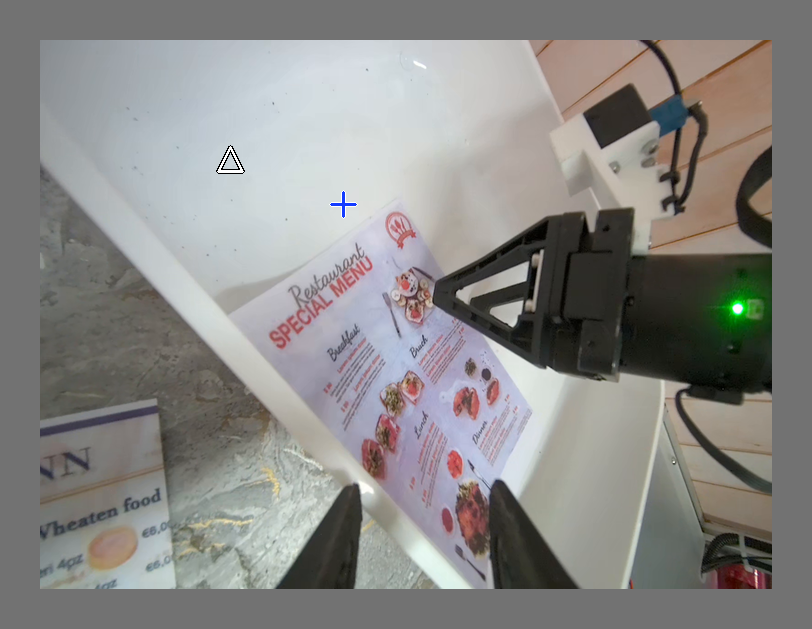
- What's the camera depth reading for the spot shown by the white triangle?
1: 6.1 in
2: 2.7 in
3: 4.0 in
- 1: 6.1 in
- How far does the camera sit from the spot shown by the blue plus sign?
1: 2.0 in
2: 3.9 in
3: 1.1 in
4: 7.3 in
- 4: 7.3 in
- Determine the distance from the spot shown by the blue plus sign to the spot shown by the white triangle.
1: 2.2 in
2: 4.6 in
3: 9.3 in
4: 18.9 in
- 1: 2.2 in
